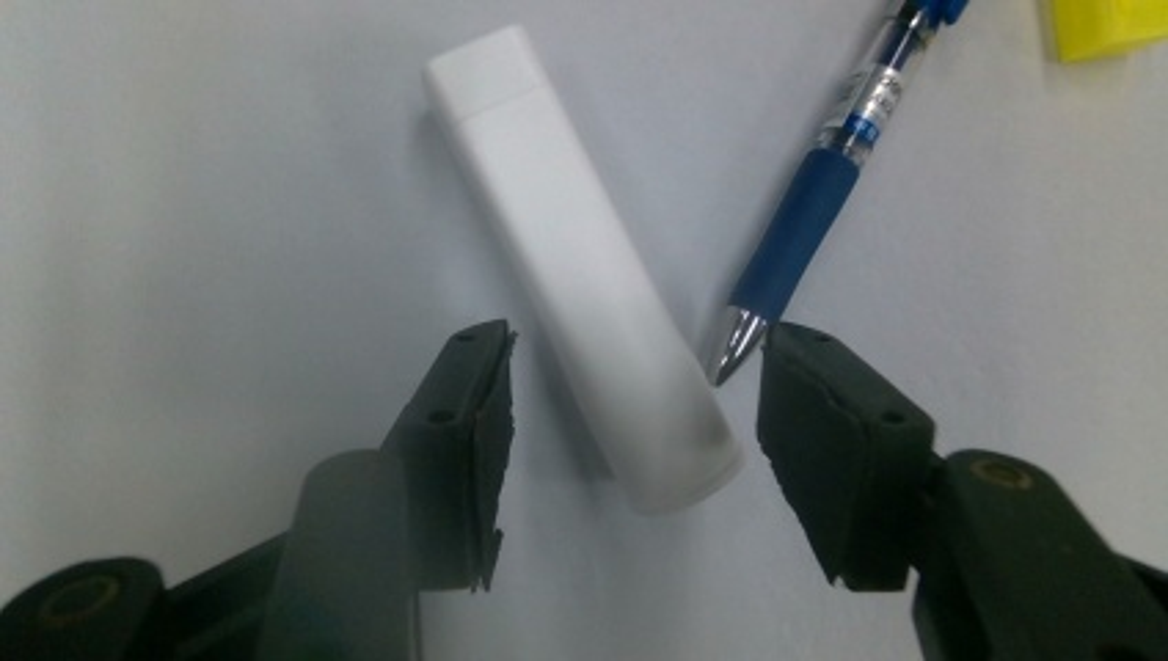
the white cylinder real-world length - 9.7 centimetres
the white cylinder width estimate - 2.1 centimetres
